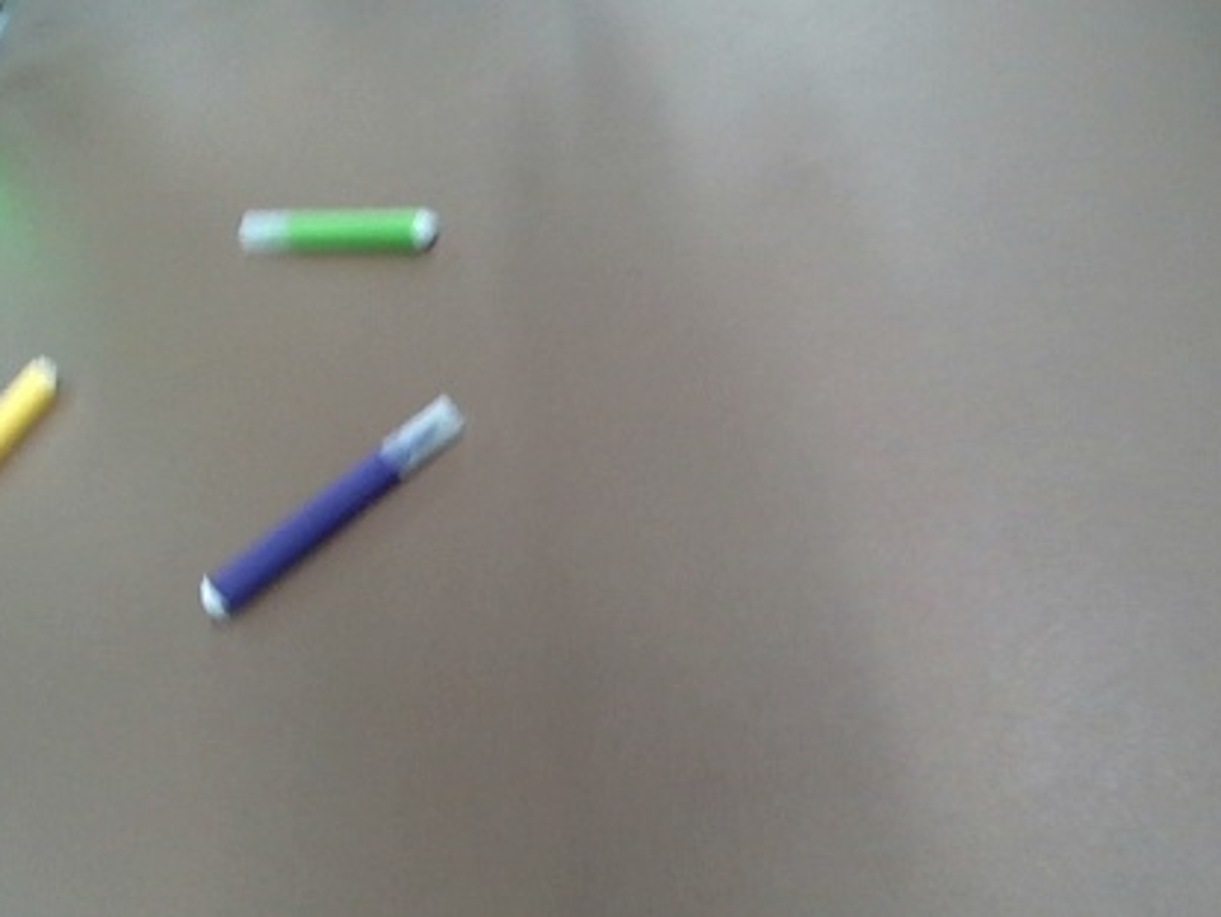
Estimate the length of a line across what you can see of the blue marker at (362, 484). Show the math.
True size ≈ 13.5 cm
Opposite edges: (204, 608), (458, 411)
Size in pixels = √((458 − 204)² + (608 − 411)²) = 321 px
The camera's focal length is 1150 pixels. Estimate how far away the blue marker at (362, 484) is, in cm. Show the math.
Depth = focal length × true size ÷ size in pixels = 1150 × 13.5 ÷ 321 = 48.4 cm
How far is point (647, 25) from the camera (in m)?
0.648
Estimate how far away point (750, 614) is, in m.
0.398
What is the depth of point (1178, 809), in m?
0.315
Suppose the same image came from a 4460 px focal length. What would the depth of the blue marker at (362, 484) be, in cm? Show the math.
Depth = focal length × true size ÷ size in pixels = 4460 × 13.5 ÷ 321 = 187.6 cm
